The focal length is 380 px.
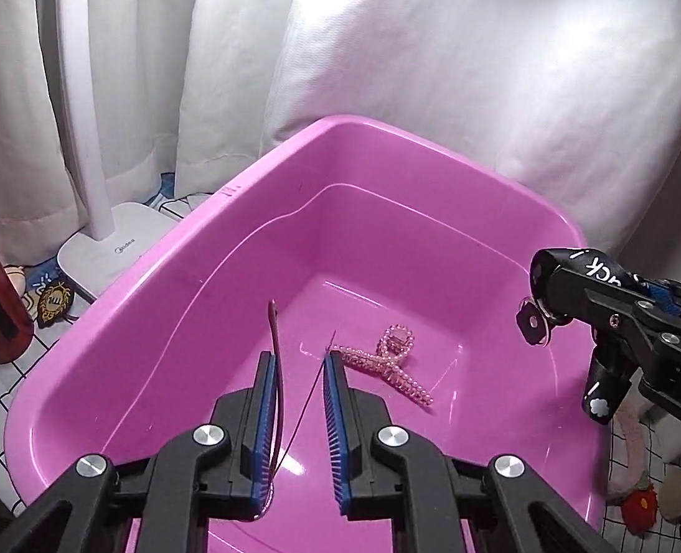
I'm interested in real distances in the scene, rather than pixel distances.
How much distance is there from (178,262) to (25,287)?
312 millimetres

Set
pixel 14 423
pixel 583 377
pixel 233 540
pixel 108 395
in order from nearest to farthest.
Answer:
pixel 14 423
pixel 108 395
pixel 583 377
pixel 233 540

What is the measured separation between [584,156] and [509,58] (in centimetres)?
11.5

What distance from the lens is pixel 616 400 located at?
124 millimetres

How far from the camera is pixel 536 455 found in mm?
201

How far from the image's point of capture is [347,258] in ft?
1.341

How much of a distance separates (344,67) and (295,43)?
4.3 cm

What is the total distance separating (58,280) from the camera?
34.0 cm

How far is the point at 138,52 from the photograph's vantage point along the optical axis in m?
0.314

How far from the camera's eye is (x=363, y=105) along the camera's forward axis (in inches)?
12.60

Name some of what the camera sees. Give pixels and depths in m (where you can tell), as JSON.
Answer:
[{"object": "thin dark red hair clip", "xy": [278, 380]}, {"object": "strap", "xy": [568, 265], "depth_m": 0.146}, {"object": "pink plastic tub", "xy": [200, 249], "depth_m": 0.197}]

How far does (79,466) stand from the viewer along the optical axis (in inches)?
2.25

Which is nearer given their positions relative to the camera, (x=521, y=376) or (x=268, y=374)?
(x=268, y=374)

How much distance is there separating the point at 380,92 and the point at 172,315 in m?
0.258

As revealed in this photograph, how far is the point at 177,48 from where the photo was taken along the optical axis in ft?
1.241

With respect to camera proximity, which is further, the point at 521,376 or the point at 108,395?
the point at 521,376

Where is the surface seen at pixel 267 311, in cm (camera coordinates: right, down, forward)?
(-6.5, 3.2, 33.8)

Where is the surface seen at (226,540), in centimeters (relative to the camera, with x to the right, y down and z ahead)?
(-8.2, 20.5, 23.3)
